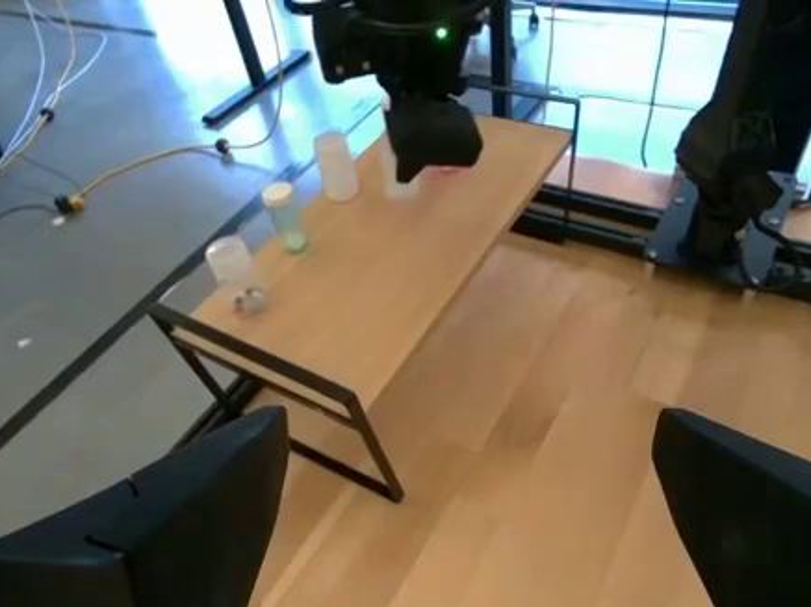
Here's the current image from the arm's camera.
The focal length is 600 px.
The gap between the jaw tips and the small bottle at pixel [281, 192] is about 447 millimeters.
